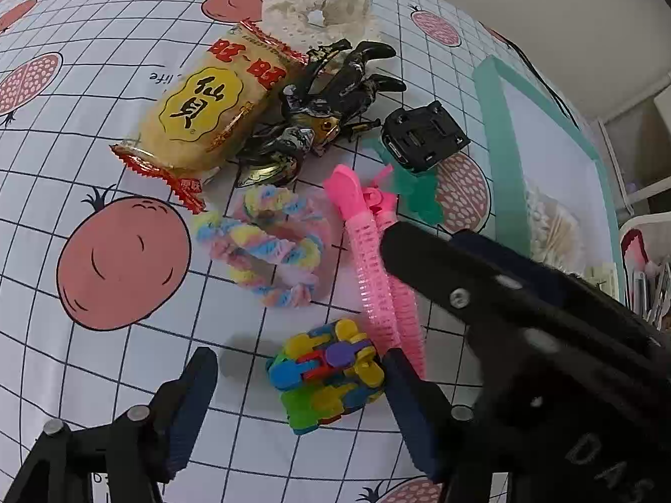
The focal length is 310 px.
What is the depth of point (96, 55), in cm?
13.8
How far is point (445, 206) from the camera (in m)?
0.171
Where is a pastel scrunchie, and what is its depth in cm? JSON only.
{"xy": [268, 245], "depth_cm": 11.1}
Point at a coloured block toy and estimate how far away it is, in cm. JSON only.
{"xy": [327, 375], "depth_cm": 10.9}
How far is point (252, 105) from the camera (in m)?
0.121
